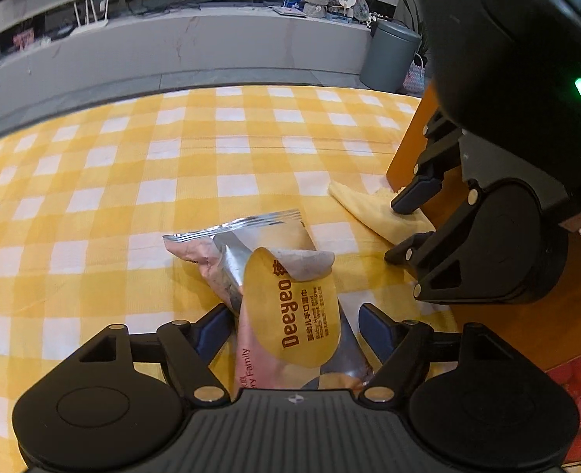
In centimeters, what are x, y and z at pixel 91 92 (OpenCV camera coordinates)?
(-93.2, -67.2, 99.1)

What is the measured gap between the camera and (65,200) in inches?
7.13

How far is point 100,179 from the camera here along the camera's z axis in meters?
0.200

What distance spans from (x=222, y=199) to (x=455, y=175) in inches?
6.69

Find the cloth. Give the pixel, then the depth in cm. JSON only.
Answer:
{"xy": [376, 210], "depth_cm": 21.4}

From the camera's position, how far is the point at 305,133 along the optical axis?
0.279 metres

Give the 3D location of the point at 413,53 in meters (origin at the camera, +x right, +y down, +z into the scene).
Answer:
(0.612, -0.926, 1.159)

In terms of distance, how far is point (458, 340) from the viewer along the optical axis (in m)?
0.084

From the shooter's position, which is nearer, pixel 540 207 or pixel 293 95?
pixel 540 207

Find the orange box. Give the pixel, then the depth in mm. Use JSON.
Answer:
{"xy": [500, 323], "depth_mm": 150}

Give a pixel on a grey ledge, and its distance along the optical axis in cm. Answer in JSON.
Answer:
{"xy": [178, 47], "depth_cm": 104.5}

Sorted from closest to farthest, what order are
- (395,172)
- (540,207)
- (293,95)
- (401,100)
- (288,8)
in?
(540,207) → (395,172) → (293,95) → (401,100) → (288,8)

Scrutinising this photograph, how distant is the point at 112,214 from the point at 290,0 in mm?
1571

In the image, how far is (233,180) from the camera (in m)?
0.222

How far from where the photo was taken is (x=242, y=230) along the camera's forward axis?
0.487ft

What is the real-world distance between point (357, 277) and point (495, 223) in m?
0.104

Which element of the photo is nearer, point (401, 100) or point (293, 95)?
point (293, 95)

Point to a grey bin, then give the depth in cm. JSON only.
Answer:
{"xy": [391, 55], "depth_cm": 116.8}

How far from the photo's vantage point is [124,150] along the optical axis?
223mm

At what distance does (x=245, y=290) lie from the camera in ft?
0.395

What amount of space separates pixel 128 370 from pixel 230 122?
0.835ft
